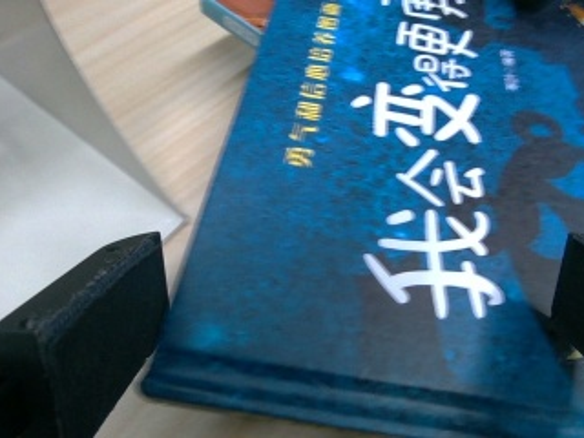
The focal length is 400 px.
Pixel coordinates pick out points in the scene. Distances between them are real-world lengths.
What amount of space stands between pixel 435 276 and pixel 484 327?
1.5cm

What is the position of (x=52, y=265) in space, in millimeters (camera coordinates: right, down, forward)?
(-84, 16, 147)

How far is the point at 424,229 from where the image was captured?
0.093 meters

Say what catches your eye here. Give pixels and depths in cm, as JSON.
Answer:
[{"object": "blue picture book", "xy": [413, 227], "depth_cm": 9.3}]

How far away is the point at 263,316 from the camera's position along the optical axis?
82 mm

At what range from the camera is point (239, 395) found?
78 mm

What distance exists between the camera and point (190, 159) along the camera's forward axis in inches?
6.77

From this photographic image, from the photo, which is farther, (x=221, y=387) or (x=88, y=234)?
(x=88, y=234)

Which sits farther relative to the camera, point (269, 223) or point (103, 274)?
point (269, 223)

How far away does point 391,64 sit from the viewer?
0.129 metres

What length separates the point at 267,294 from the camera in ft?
0.277

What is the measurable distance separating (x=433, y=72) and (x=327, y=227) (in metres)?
0.073

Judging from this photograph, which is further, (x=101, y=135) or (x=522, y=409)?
(x=101, y=135)

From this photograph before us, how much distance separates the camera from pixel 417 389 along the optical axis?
76mm

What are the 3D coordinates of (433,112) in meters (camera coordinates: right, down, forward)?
(0.042, -0.032, 0.115)

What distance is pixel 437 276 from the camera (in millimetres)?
87

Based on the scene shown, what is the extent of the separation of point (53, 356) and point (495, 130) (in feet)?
0.383

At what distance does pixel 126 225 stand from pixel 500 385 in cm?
13.4
